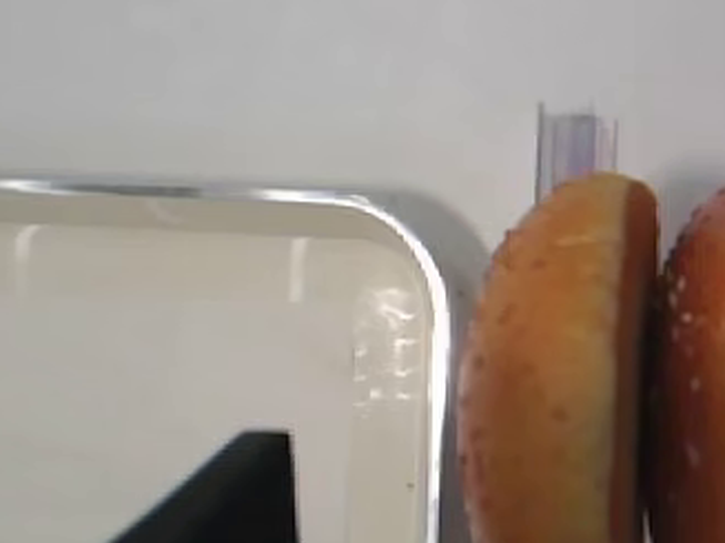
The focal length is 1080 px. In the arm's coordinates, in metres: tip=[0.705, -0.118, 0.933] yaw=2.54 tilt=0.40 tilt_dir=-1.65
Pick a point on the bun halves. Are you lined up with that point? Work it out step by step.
Bun halves: at (679, 426)
Spot straight below the gripper: (562, 445)
Gap right in the image ~ 0.016 m
Gap up in the image ~ -0.001 m
Image right, in the arm's axes = (cos(yaw), sin(yaw)) = (cos(2.54), sin(2.54)) = (-0.824, 0.566)
Image up, in the arm's axes = (-sin(yaw), cos(yaw)) = (-0.566, -0.824)
Move = gap right * image right + gap up * image up = 0.016 * (-0.824, 0.566) + (-0.001) * (-0.566, -0.824) = (-0.013, 0.010) m
New position = tip + move = (0.705, -0.118) + (-0.013, 0.010) = (0.692, -0.108) m
Distance to move = sqrt((-0.013)**2 + 0.010**2) = 0.016 m
Lined up (within 0.02 m)? 0.016 < 0.02, so yes
